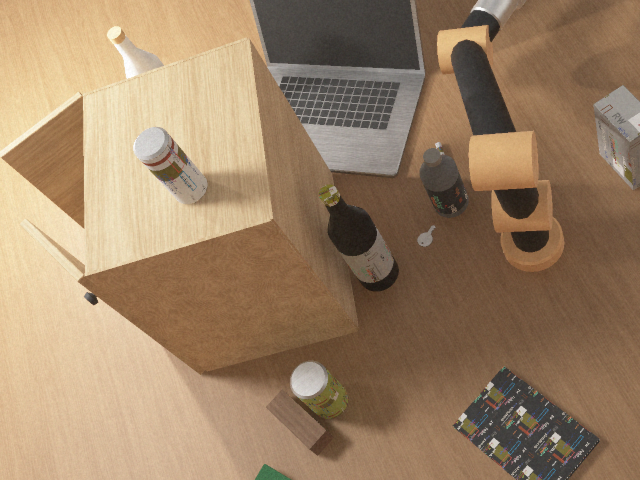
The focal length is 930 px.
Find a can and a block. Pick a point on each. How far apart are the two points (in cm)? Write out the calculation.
Can: at (319, 389), depth ~ 150.6 cm
Block: at (299, 422), depth ~ 157.7 cm
Difference in the image plane ~ 7.5 cm
Depth difference = 157.7 - 150.6 = 7.1 cm
Total distance = sqrt(difference in the image plane**2 + depth difference**2) = sqrt(7.5**2 + 7.1**2) = 10.3 cm
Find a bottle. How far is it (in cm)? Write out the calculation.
Pixel: (359, 242)
Opposite edges: (337, 249), (374, 224)
Size in pixels = sqrt((374 - 337)**2 + (249 - 224)**2) = 45 px
Physical size ~ 7.4 cm
Distance from the camera = focal length * physical size / size in pixels = 930 * 7.4 / 45 = 152.9 cm
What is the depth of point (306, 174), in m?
1.604
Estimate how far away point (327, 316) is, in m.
1.597
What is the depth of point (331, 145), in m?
1.854
